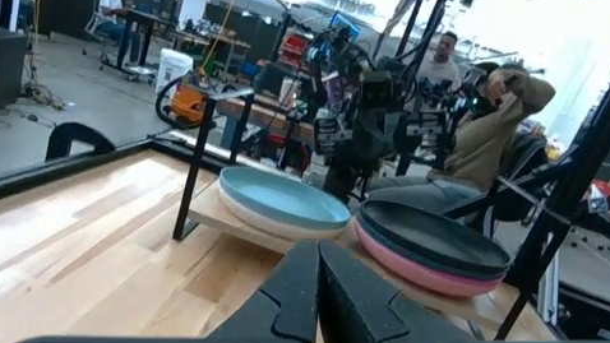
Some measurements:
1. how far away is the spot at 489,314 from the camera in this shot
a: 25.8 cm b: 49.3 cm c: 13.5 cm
b
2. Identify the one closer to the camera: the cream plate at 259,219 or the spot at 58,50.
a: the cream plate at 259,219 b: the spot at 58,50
a
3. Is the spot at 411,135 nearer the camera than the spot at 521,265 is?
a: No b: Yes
b
